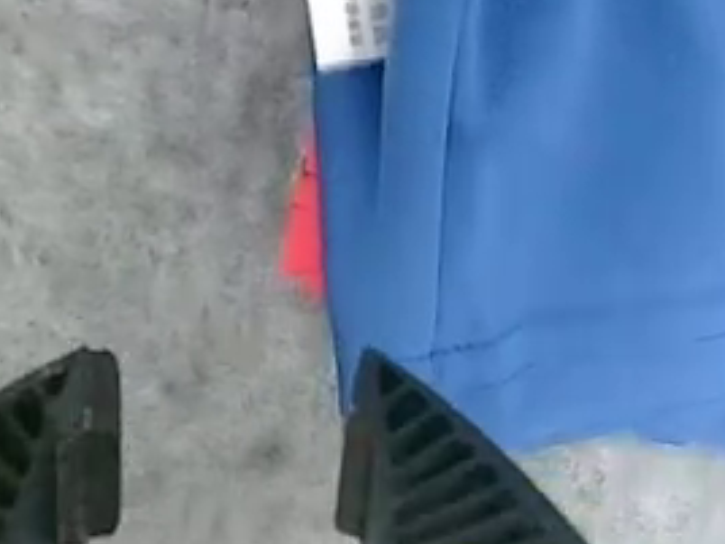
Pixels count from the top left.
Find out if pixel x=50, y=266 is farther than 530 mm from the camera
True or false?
false
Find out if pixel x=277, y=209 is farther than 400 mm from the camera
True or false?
false
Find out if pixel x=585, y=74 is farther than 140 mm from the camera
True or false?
true
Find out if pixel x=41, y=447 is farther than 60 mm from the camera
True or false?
true
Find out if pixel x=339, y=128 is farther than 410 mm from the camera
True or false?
false
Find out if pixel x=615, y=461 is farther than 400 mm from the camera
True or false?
false
